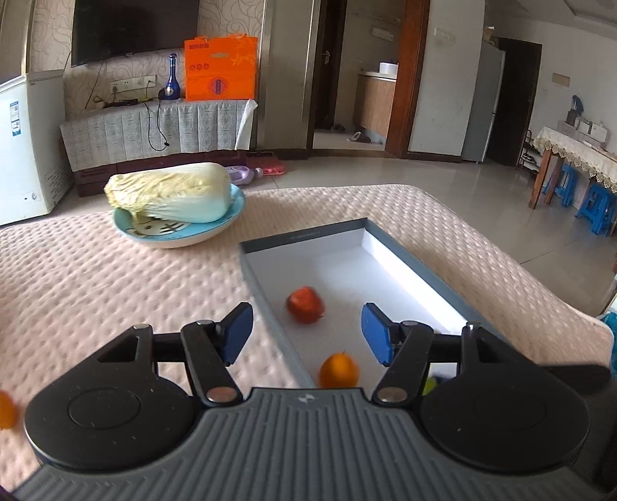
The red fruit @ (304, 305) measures 3.2 centimeters across.
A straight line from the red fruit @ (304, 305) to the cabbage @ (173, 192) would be 23.6 centimeters long.
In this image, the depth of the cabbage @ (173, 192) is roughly 35.1 centimeters.
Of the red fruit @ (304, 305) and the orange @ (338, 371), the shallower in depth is the orange.
